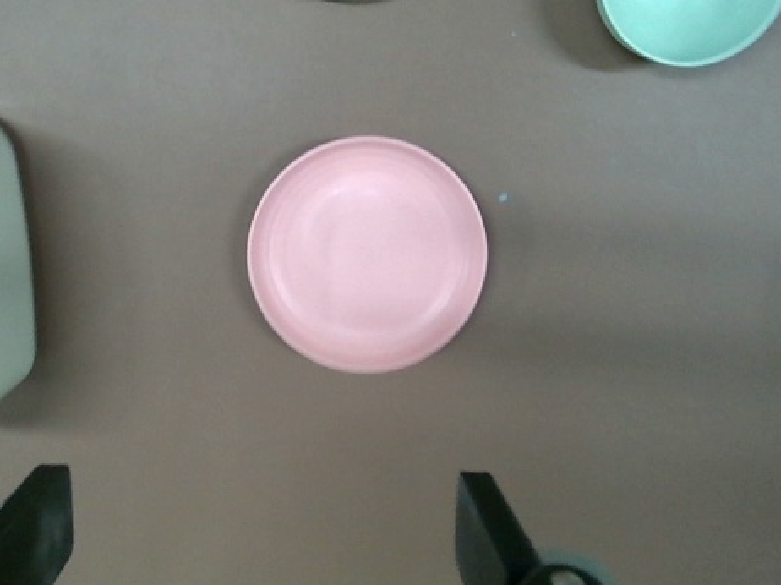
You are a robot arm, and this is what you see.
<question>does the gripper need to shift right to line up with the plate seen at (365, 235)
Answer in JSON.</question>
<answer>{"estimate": true}</answer>
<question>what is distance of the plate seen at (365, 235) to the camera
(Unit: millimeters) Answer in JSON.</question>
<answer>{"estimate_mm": 562}</answer>
